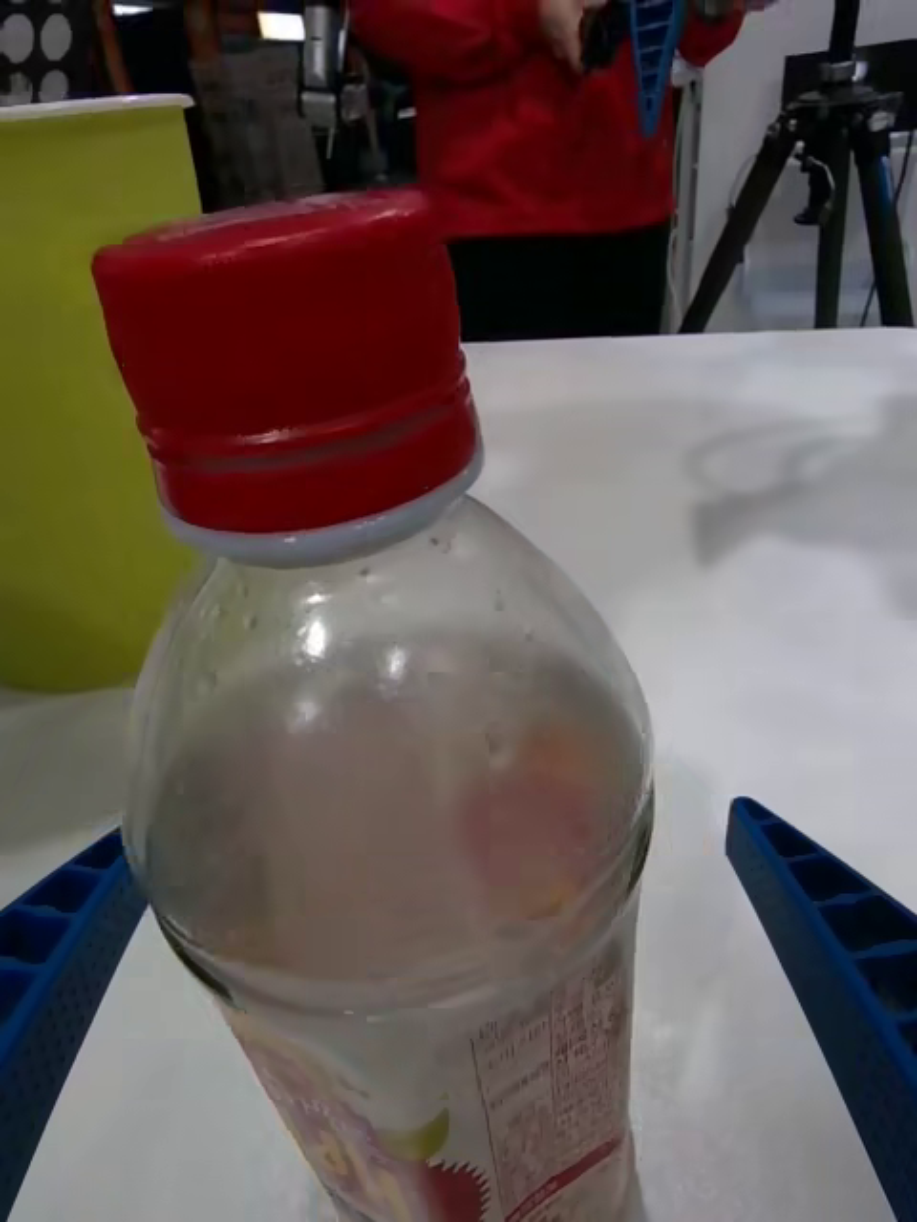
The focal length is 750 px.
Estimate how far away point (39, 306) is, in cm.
26.4
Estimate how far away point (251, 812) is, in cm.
7.5
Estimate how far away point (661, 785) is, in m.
0.27
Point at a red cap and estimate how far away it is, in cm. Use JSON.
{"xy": [323, 358], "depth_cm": 5.9}
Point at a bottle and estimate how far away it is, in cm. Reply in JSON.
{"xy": [400, 804], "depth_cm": 7.3}
